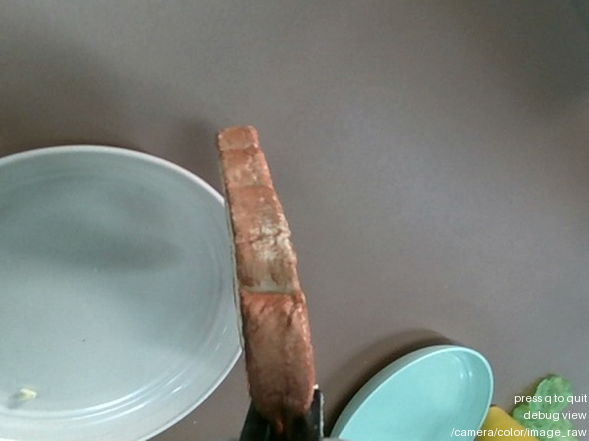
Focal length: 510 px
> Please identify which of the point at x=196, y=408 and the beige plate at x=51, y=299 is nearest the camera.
The beige plate at x=51, y=299
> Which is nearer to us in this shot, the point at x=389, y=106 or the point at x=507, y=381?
The point at x=389, y=106
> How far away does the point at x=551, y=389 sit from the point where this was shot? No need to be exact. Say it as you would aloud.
Twenty-five inches
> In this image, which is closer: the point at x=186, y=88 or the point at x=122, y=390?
The point at x=186, y=88
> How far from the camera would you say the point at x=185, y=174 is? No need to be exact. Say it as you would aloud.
Eleven inches
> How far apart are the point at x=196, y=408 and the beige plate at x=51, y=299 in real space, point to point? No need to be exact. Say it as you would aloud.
Six inches
